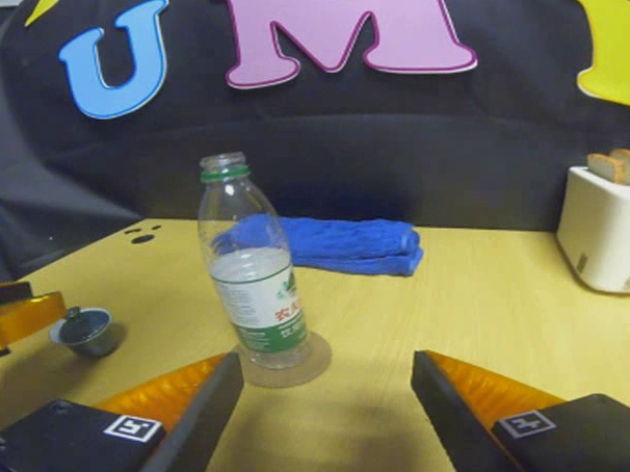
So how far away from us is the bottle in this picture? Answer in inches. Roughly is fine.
10 in
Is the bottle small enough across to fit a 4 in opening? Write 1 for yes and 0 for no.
1
